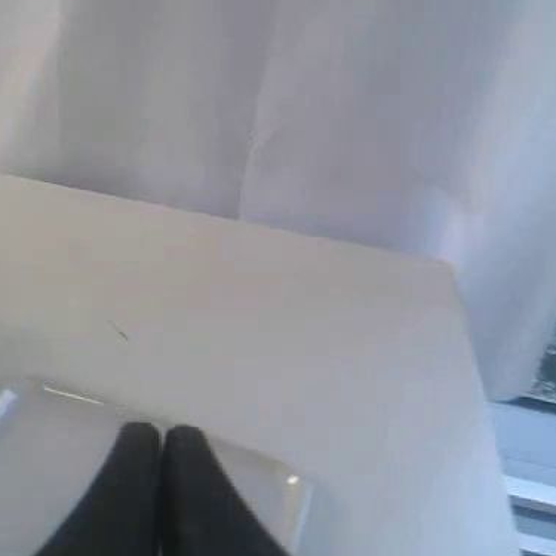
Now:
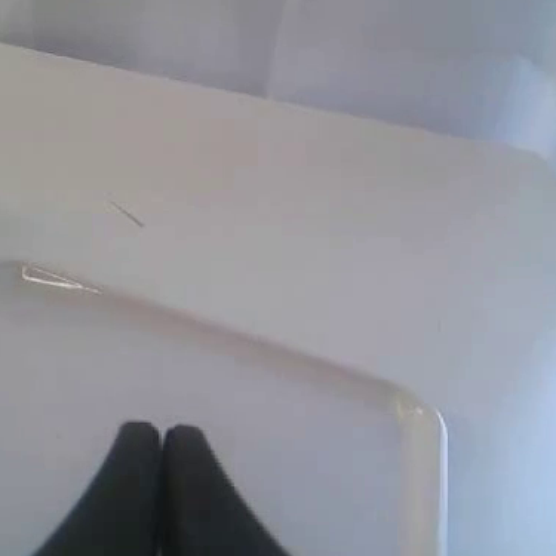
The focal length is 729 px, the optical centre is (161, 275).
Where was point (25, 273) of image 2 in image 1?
[45, 385]
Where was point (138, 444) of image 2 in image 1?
on the gripper
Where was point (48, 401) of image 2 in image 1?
[58, 475]
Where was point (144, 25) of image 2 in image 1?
[141, 166]
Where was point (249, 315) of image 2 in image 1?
[196, 411]
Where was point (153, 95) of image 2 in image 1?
[147, 222]
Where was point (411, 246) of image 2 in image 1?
[322, 353]
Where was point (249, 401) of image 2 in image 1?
hidden
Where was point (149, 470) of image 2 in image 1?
on the gripper
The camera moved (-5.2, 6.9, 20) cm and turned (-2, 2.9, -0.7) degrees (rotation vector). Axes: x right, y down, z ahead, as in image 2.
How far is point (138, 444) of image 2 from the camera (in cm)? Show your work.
Same point in image 1: it moves with the camera, so can't triangulate
Estimated depth ≈ 10.6 cm
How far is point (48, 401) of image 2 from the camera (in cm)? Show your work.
Same point in image 1: (58, 475)
Lens distortion: small
Corrected for the turn = (58, 475) rotated by (2, -2.9, 0.7) degrees = (19, 448)
Shift in y = 448 − 401 = 47 px
Pixels from centre = 448 − 275 = 173 px
Depth = (focal length × move down − pixels from centre × move ahead) ÷ shift = (729 × 6.9 − 173 × 20) ÷ 47 = (5030.1 − 3460) ÷ 47 = 1570.1 ÷ 47 = 33.4 cm
